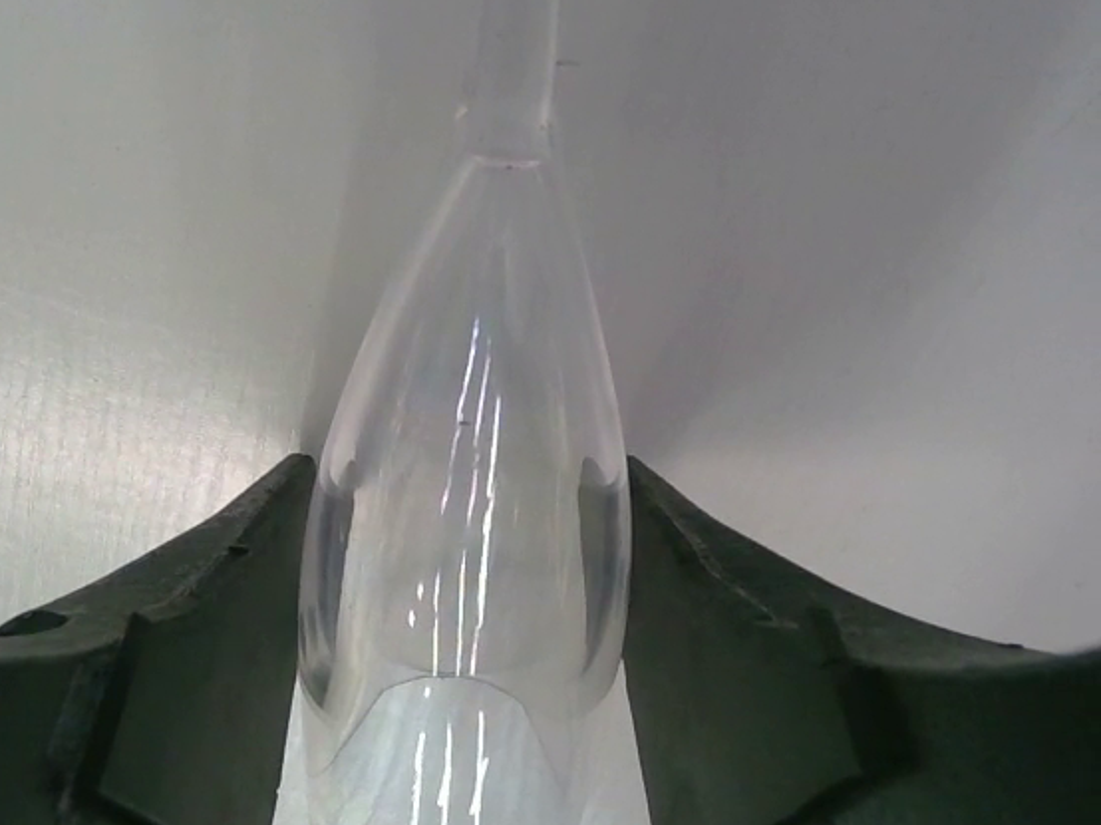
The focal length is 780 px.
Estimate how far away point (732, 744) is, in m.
0.080
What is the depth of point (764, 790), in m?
0.073
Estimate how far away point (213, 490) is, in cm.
15.4
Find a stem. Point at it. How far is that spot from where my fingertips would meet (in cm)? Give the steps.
Where the fingertips would meet: pixel (463, 469), depth ≈ 14.9 cm
Stem: pixel (513, 74), depth ≈ 12.3 cm
Ahead = object depth - fingertip depth = 12.3 - 14.9 = -2.6 cm
Right of the fingertips ≈ 0.8 cm
Down from the fingertips ≈ -6.6 cm
Distance = √(ahead² + right² + down²) = √((-2.6)² + 0.8² + (-6.6)²) = 7.1 cm
